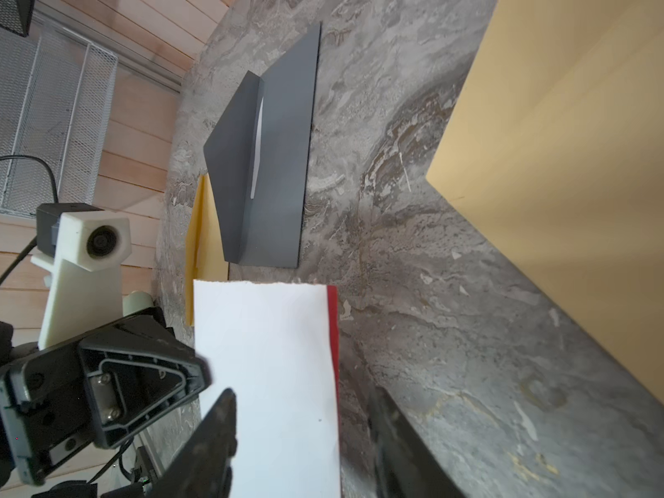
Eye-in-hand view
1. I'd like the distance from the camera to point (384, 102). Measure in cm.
About 20.3 centimetres.
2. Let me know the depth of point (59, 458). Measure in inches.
Roughly 5.4 inches.
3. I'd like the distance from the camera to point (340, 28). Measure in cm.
About 24.9 centimetres from the camera.
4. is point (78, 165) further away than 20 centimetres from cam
yes
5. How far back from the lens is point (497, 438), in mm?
It's roughly 132 millimetres from the lens.
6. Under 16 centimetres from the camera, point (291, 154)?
no
